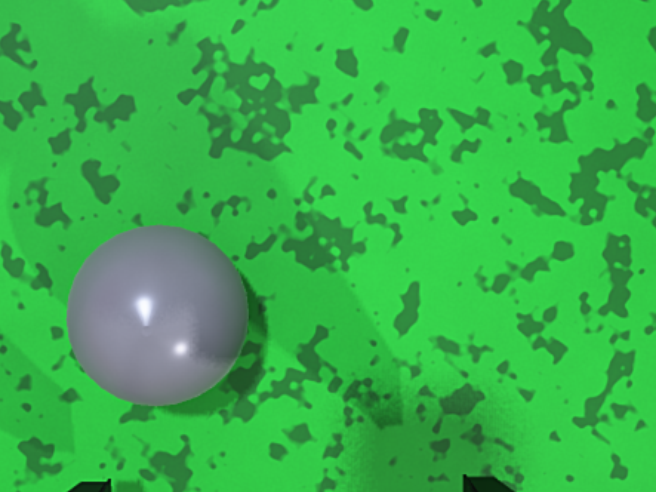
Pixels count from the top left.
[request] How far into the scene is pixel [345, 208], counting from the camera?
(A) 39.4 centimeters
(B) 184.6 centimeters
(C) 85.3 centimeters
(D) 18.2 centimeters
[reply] D
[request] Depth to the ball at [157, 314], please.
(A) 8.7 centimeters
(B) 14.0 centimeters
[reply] B
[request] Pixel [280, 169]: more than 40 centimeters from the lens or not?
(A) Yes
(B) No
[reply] B
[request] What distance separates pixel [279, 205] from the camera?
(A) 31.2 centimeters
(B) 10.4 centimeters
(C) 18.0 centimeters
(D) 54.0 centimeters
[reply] C
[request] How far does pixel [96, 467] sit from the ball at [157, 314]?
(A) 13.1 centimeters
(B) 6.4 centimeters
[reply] B
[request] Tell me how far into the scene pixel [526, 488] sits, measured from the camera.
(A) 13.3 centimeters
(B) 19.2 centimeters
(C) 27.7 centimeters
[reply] B
